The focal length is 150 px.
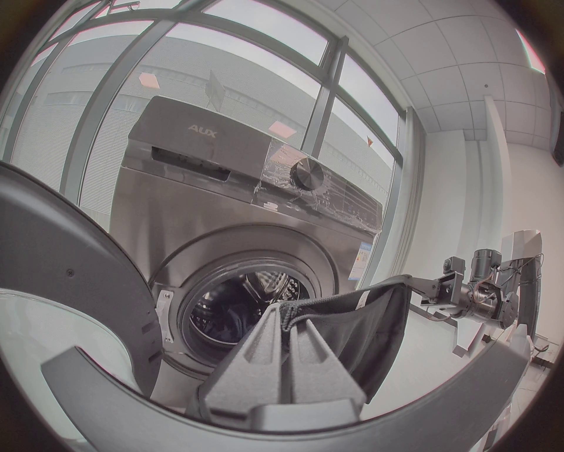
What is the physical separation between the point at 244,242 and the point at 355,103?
1745 mm

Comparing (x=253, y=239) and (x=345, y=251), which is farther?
(x=345, y=251)

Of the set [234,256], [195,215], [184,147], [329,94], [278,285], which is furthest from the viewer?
[329,94]

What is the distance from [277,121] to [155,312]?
4.081 ft

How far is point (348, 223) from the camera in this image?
330 mm

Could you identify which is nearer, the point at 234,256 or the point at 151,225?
the point at 151,225

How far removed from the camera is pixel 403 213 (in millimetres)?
1553

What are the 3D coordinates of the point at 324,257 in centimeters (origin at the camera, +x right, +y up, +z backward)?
(9.8, -7.4, -33.6)

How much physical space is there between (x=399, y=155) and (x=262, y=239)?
2.400 metres

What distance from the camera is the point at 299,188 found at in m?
0.258

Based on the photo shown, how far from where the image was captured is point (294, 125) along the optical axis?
1065 millimetres

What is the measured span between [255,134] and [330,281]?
362 mm

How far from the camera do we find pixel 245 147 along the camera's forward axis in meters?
0.213

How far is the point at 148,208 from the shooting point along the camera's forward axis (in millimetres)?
176

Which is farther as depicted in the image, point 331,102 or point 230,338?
point 331,102

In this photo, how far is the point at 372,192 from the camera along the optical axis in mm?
1579

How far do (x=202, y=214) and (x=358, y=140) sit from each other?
1.692 meters

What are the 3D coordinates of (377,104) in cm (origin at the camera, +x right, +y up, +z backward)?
(119.1, 150.7, -138.9)

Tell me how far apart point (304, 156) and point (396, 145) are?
2380 millimetres

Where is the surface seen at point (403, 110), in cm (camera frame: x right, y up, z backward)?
(190.0, 180.0, -160.8)

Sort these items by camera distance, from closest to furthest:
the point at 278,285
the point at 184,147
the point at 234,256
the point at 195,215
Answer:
the point at 184,147 < the point at 195,215 < the point at 234,256 < the point at 278,285

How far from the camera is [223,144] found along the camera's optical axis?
0.647 ft

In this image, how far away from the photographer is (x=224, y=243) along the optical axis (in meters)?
0.241
